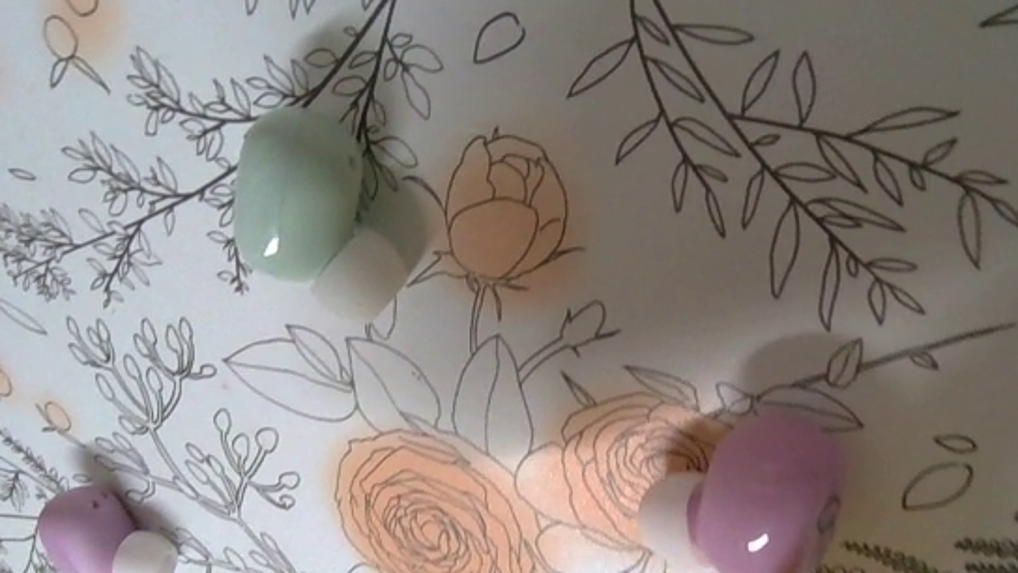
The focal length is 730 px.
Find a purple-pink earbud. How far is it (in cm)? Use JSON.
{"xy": [756, 517], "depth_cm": 7.9}
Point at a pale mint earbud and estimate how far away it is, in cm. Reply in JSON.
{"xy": [298, 231], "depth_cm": 8.5}
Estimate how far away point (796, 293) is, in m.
0.079
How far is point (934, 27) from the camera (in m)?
0.064
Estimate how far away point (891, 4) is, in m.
0.064
